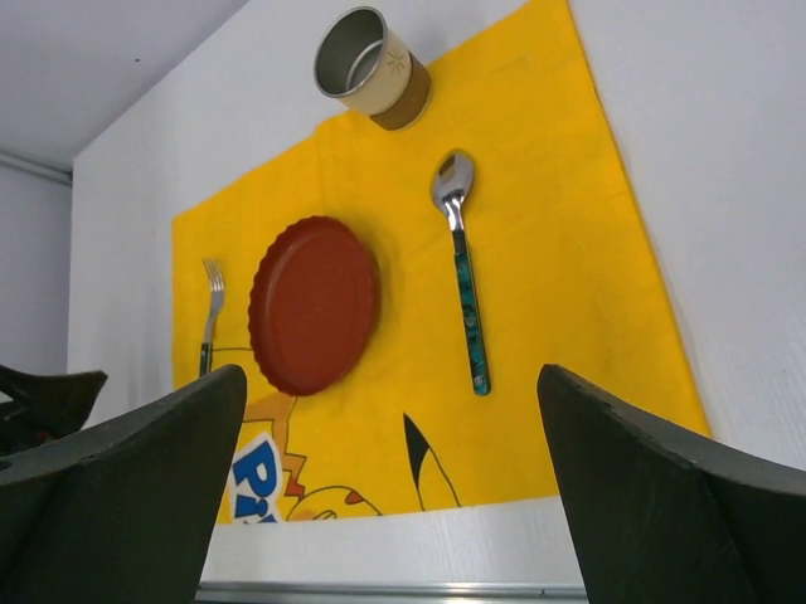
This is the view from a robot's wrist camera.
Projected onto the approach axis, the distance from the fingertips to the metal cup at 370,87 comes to 0.311 m.
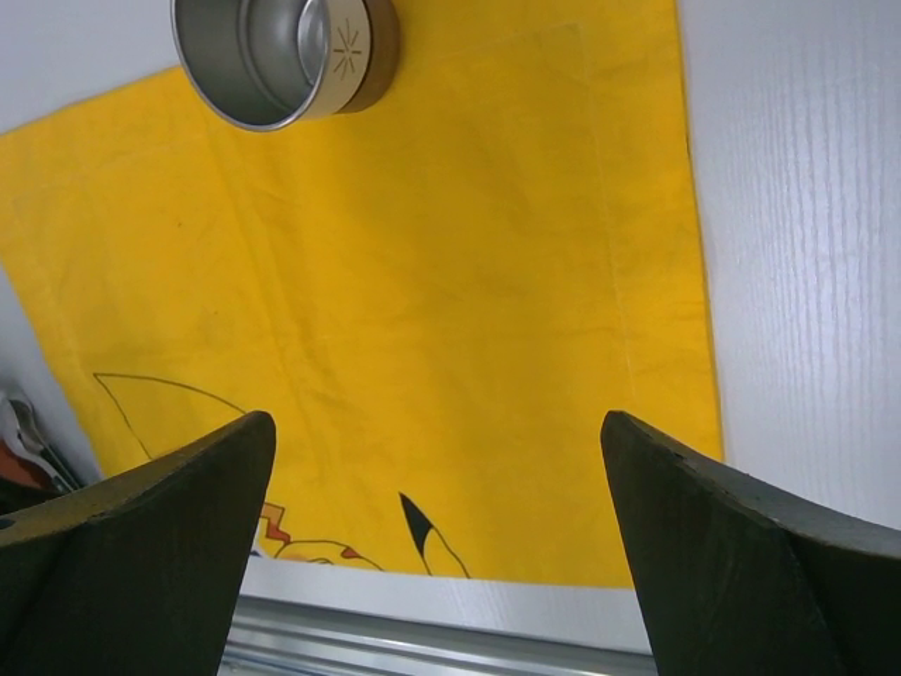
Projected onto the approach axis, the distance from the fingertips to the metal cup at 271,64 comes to 0.202 m.
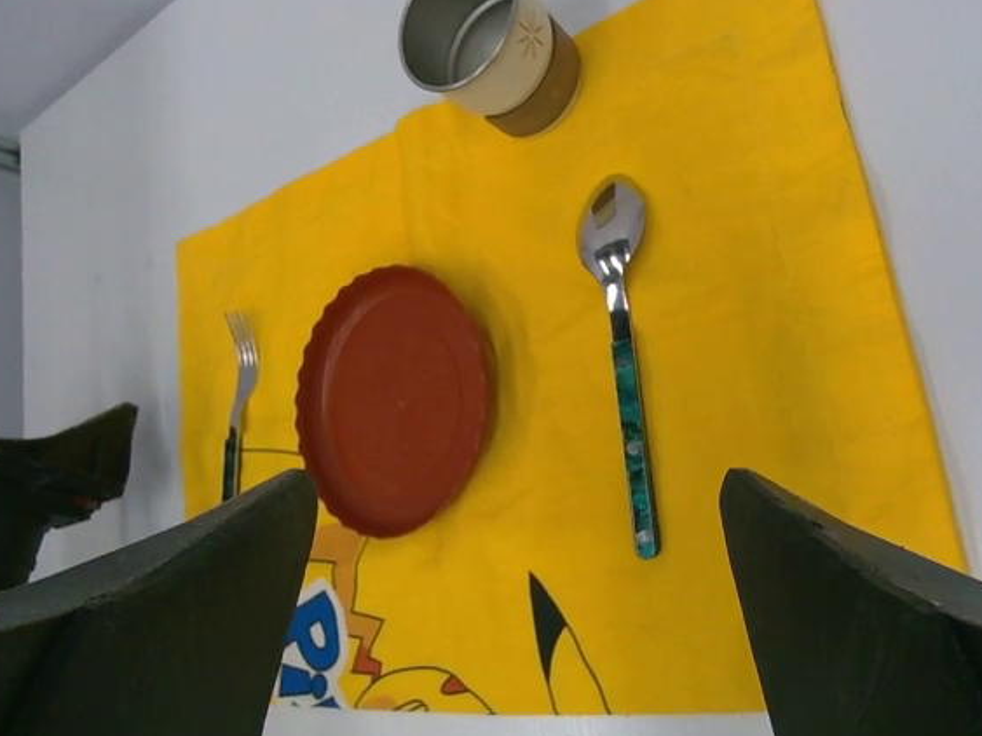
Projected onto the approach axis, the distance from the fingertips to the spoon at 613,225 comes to 0.231 m.
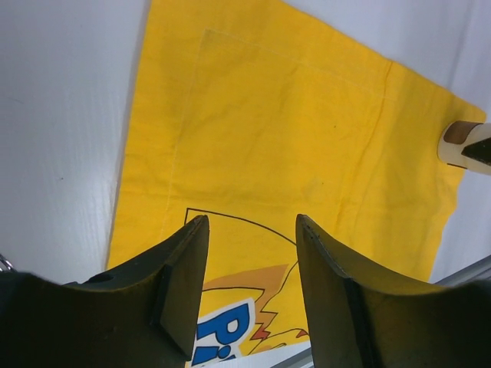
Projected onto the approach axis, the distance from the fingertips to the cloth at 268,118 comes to 0.155 m.
